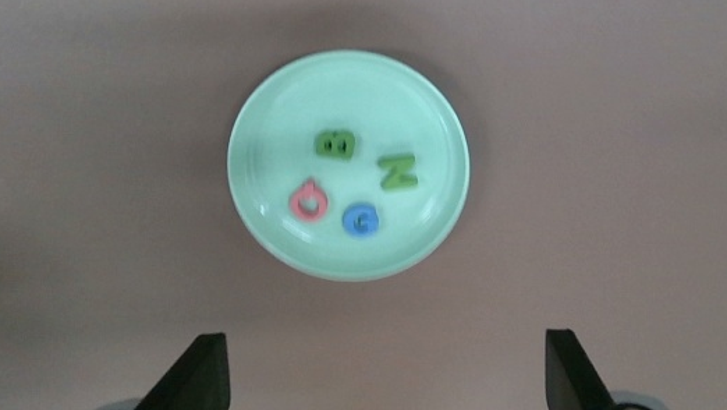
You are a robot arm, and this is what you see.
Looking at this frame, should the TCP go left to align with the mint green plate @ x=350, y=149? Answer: Yes
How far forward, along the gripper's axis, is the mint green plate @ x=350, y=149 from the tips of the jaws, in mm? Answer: 301 mm
